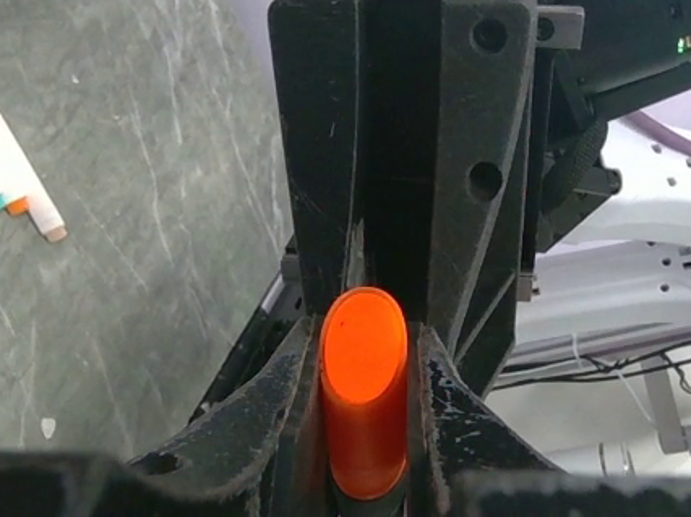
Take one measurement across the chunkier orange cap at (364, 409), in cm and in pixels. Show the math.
Physical span ~ 3.7 cm
Endpoints: (364, 287), (364, 499)
Span in pixels = 499 - 287 = 212 px
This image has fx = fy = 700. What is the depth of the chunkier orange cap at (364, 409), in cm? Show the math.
Distance from the camera = focal length * physical span / span in pixels = 700 * 3.7 / 212 = 12.2 cm
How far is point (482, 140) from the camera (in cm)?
16.1
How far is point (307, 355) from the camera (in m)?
0.119
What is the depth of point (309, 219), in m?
0.166
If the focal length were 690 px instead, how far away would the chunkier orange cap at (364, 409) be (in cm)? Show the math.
Distance from the camera = focal length * physical span / span in pixels = 690 * 3.7 / 212 = 12.0 cm
